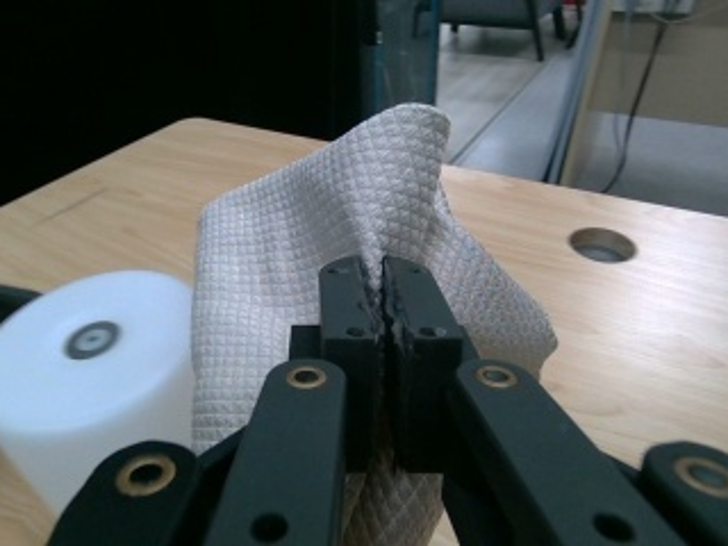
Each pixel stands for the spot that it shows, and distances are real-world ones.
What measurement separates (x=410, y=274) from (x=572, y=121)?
5.249 feet

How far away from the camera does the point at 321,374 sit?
7.1 cm

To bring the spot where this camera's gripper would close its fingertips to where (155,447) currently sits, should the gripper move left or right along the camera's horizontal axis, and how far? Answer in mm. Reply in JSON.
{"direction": "left", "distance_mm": 26}

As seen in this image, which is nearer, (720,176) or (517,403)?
(517,403)

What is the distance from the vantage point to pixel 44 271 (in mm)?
404

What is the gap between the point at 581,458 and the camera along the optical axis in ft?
0.184

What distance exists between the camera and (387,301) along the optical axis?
95 mm

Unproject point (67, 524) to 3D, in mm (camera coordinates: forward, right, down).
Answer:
(47, -30, 25)

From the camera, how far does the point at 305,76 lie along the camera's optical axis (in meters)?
1.339

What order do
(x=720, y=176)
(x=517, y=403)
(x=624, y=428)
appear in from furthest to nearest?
(x=720, y=176), (x=624, y=428), (x=517, y=403)

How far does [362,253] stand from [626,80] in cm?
155.3

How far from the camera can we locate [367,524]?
0.090 metres

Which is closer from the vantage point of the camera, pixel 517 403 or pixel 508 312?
pixel 517 403

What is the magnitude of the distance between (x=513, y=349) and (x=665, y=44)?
4.966 ft

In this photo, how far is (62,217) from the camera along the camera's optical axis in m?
0.476

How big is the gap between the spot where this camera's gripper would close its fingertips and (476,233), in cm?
33.0

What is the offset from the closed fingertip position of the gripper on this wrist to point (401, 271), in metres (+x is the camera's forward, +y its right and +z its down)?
(-0.016, 0.006, -0.007)

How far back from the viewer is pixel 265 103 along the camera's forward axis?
50.87 inches

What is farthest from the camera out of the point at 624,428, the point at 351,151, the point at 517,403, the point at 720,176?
the point at 720,176

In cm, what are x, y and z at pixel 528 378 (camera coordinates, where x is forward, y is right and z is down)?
(7.1, 2.3, 1.5)

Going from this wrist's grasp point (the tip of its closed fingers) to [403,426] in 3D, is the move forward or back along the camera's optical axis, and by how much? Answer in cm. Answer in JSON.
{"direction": "back", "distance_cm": 3.3}

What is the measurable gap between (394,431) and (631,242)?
1.274 ft

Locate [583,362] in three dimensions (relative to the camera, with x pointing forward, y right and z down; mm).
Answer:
(311, 133, 55)

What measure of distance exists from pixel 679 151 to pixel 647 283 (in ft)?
6.418

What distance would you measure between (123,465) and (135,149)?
629mm

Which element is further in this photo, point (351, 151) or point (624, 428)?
point (624, 428)

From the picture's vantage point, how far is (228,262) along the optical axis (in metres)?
0.131
